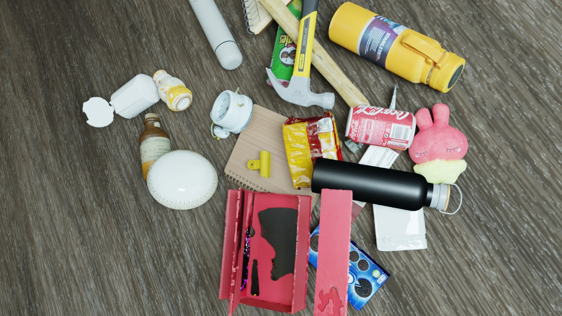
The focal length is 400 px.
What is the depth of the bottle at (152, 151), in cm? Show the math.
Edges: (153, 113), (145, 180)
Real size across the line of sight ≈ 15.7 cm
Apparent size = sqrt((153 - 145)^2 + (180 - 113)^2) = 67 px
Depth = focal length * real size / apparent size = 400 * 15.7 / 67 = 93.7 cm
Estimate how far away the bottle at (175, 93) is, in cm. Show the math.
Edges: (155, 71), (187, 108)
Real size across the line of sight ≈ 11.1 cm
Apparent size = sqrt((187 - 155)^2 + (108 - 71)^2) = 49 px
Depth = focal length * real size / apparent size = 400 * 11.1 / 49 = 90.6 cm
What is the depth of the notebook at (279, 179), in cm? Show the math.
Edges: (228, 158), (318, 196)
Real size across the line of sight ≈ 19.4 cm
Apparent size = sqrt((318 - 228)^2 + (196 - 158)^2) = 98 px
Depth = focal length * real size / apparent size = 400 * 19.4 / 98 = 79.2 cm
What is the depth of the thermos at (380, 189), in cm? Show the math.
Edges: (312, 174), (449, 198)
Real size across the line of sight ≈ 22.4 cm
Apparent size = sqrt((449 - 312)^2 + (198 - 174)^2) = 139 px
Depth = focal length * real size / apparent size = 400 * 22.4 / 139 = 64.5 cm
